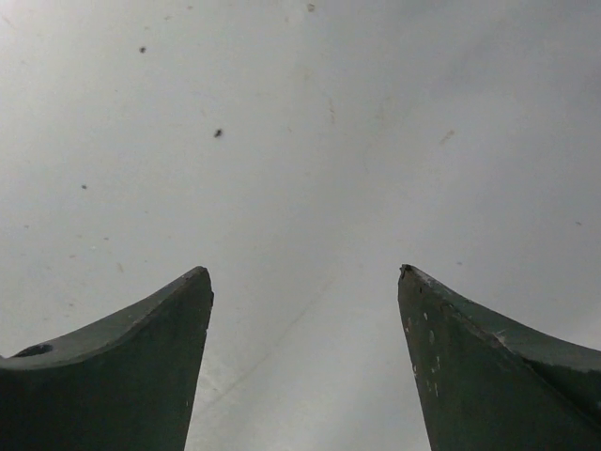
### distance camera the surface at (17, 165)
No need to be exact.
Maybe 282 millimeters.

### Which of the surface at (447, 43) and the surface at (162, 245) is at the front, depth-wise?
the surface at (447, 43)

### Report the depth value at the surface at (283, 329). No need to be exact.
Roughly 280 millimeters from the viewpoint.

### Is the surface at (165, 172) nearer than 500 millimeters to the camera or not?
Yes

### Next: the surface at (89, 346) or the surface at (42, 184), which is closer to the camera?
The surface at (89, 346) is closer.

